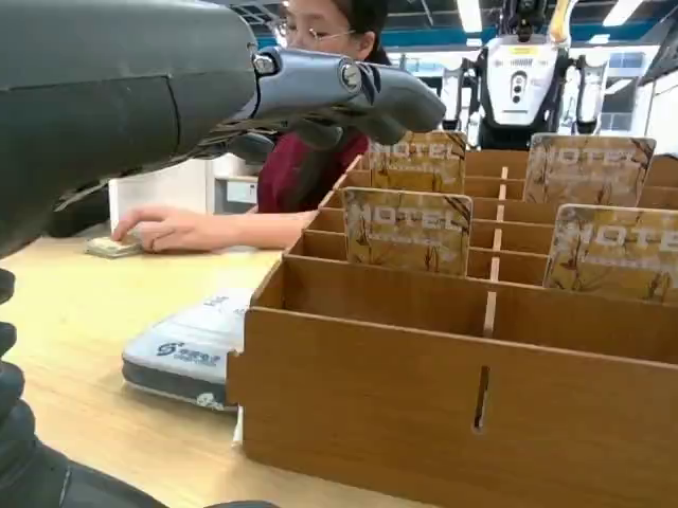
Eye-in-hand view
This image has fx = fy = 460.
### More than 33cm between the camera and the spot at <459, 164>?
No

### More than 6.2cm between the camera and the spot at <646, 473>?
Yes

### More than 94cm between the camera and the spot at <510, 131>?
Yes

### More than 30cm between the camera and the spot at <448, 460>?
No

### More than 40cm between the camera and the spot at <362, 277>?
No

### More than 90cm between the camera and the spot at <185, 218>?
No

